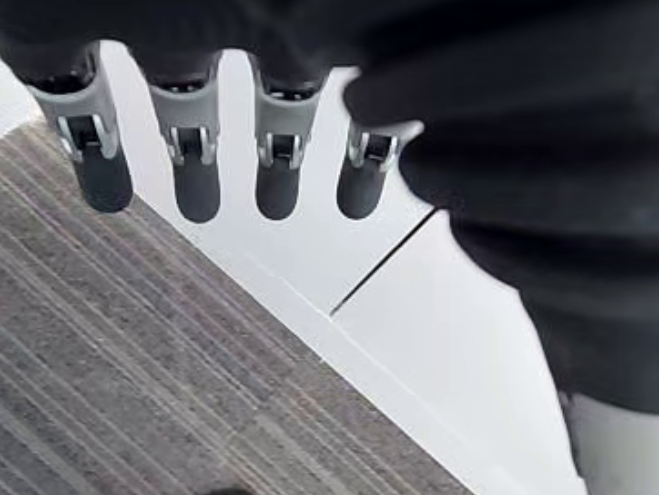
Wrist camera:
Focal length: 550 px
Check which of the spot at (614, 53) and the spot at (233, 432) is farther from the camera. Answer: spot at (233, 432)
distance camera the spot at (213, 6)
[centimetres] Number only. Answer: 7.6
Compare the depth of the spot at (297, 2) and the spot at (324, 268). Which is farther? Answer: spot at (324, 268)
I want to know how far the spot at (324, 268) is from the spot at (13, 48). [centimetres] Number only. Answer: 45.8
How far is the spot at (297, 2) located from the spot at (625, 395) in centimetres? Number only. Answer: 6.6
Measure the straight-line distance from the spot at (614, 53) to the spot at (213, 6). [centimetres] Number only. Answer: 5.0
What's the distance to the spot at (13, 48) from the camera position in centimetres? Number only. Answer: 9.3
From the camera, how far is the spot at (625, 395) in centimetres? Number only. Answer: 7.4
